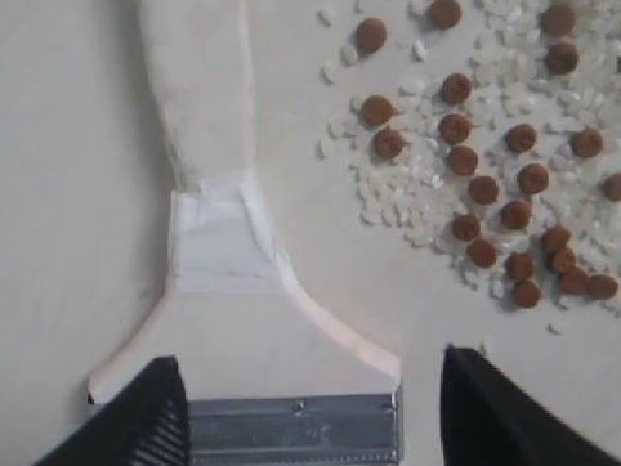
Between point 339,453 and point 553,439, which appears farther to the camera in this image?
point 339,453

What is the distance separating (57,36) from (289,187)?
7.0 cm

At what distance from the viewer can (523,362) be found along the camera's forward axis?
0.630 feet

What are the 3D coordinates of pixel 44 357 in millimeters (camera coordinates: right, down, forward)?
(-82, 38, 196)

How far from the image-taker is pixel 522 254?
0.178 m

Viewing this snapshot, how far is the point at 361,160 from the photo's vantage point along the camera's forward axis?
170 mm

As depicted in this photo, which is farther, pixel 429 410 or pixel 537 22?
pixel 429 410

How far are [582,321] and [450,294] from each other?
3.9 cm

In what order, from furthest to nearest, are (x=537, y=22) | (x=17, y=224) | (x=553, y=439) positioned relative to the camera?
(x=17, y=224) → (x=537, y=22) → (x=553, y=439)

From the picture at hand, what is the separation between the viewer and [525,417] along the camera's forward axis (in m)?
0.090

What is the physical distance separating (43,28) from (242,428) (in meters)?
0.123

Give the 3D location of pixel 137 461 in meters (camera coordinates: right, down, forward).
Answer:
(-0.024, 0.032, 0.089)

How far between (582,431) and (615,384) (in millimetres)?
19

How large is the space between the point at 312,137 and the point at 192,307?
57 millimetres

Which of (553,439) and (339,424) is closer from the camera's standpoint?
(553,439)

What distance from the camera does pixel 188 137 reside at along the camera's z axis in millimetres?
157

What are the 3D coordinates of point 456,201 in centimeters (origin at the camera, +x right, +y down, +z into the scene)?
(4.0, -0.9, 17.3)

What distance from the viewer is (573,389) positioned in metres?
0.195

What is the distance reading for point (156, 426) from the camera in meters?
0.097

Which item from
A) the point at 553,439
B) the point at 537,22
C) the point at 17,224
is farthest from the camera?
the point at 17,224

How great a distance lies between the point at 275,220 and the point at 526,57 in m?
0.077

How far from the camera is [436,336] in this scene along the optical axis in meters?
0.189

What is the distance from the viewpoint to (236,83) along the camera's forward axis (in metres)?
0.152
